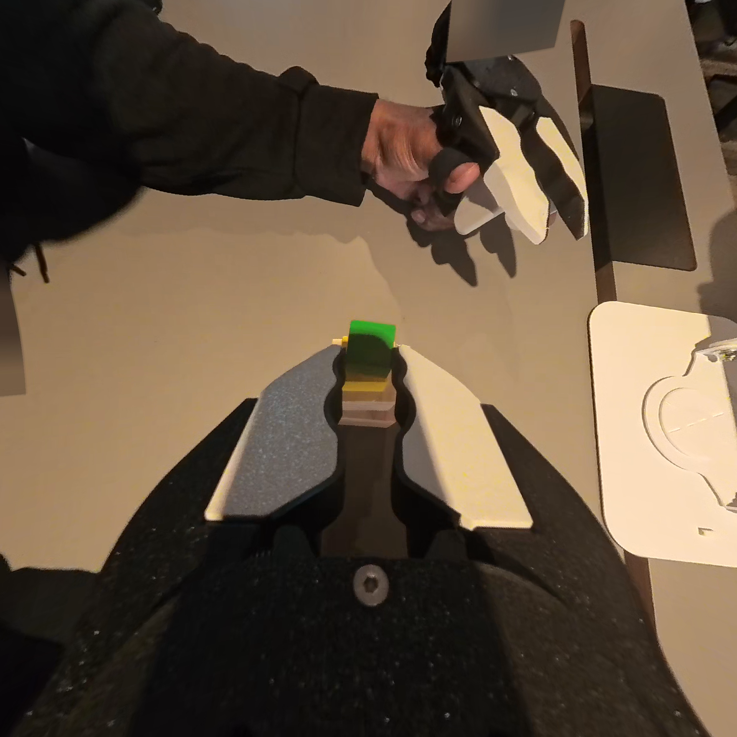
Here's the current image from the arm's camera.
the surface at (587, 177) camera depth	36.2 cm
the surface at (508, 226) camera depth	32.1 cm
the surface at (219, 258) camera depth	29.4 cm
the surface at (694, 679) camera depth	23.2 cm
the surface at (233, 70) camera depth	25.1 cm
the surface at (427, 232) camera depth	31.8 cm
